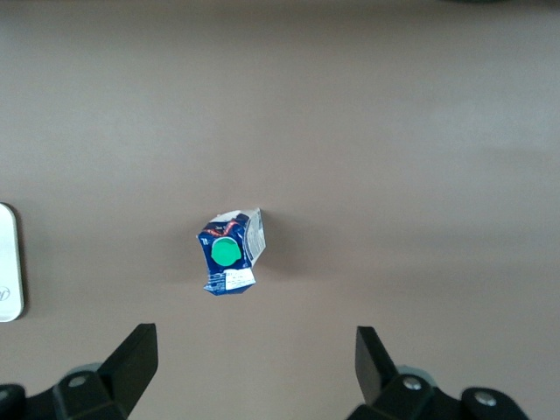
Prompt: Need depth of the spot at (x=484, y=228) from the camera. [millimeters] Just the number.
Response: 574

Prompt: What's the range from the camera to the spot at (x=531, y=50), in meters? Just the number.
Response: 0.537

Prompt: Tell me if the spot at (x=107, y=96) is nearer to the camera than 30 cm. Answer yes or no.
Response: No

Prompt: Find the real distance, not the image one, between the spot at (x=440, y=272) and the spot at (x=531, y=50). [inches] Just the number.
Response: 15.3

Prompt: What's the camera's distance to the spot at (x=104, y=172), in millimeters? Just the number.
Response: 583

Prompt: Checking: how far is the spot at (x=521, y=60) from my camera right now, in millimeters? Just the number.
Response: 539

